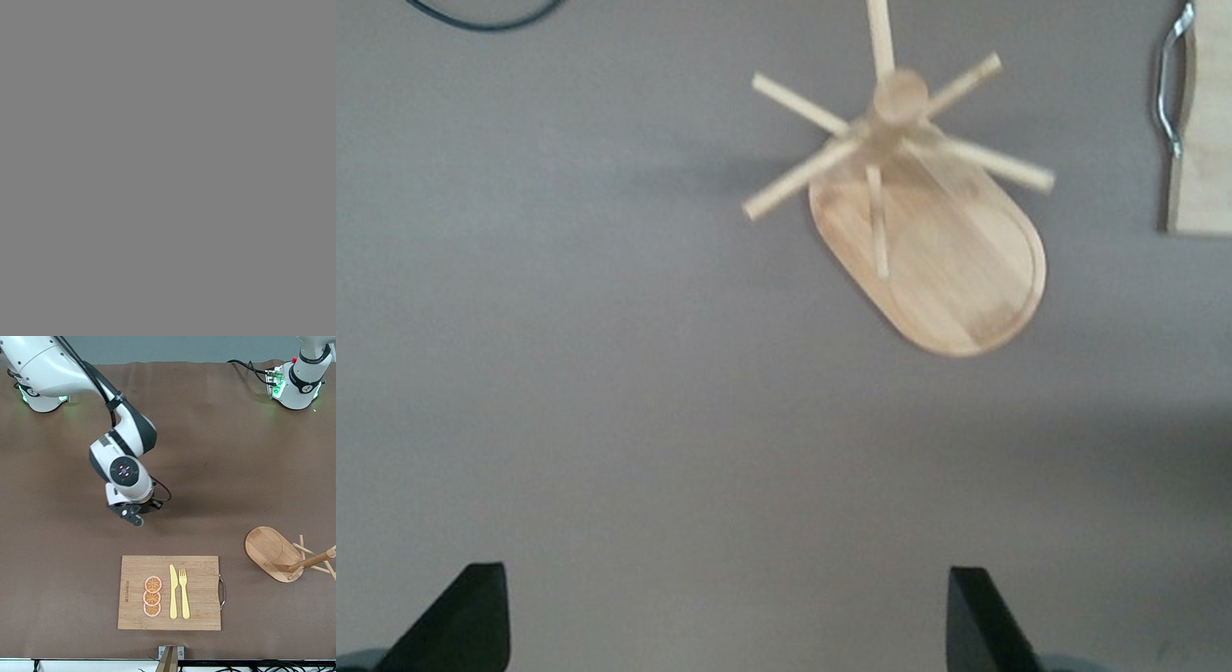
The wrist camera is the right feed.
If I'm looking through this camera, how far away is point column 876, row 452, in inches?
about 25.2 in
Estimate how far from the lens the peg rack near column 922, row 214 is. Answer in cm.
about 60.6 cm
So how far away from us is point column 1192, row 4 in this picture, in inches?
about 22.6 in
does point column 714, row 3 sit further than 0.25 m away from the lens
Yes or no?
yes
